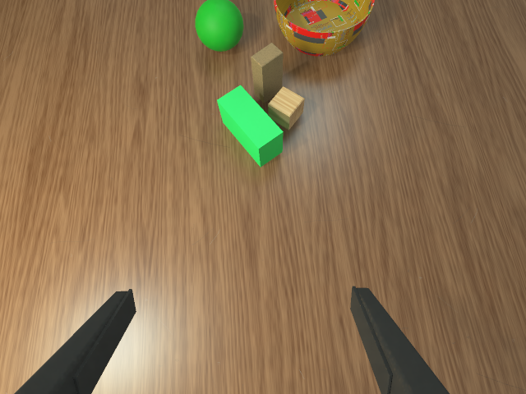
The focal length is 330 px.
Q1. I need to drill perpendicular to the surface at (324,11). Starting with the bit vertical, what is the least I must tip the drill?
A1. about 0 degrees

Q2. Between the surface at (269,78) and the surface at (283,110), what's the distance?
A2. about 4.5 cm

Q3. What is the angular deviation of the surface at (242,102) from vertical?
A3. about 90 degrees

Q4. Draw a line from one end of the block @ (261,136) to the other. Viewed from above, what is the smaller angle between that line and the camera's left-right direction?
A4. about 53 degrees

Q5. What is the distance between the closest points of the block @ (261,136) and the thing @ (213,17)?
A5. about 8.6 cm

